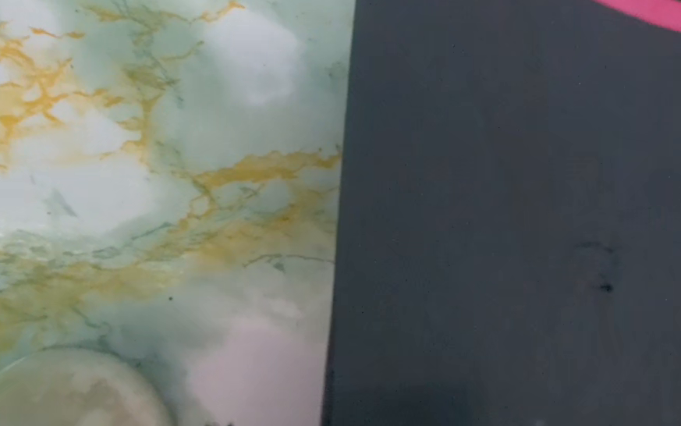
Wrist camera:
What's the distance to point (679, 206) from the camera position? approx. 4.9 inches
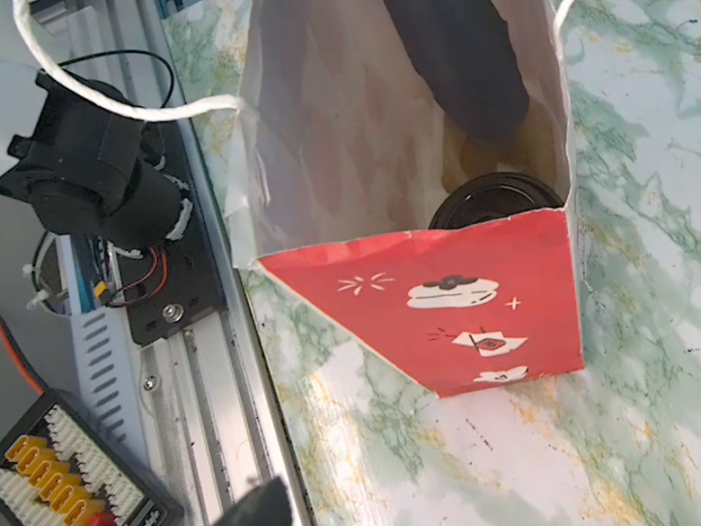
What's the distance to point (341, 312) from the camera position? approx. 11.0 inches
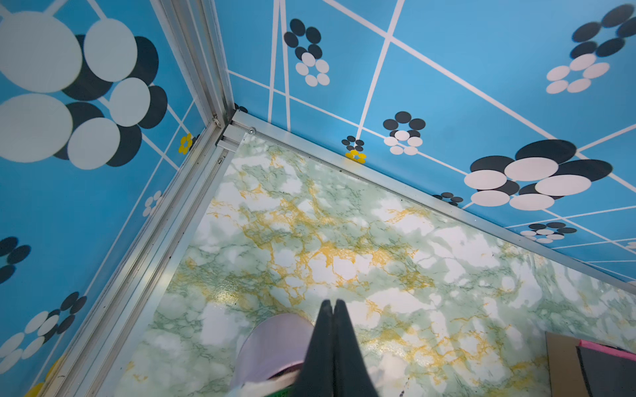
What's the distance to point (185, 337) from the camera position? approx. 9.9 inches
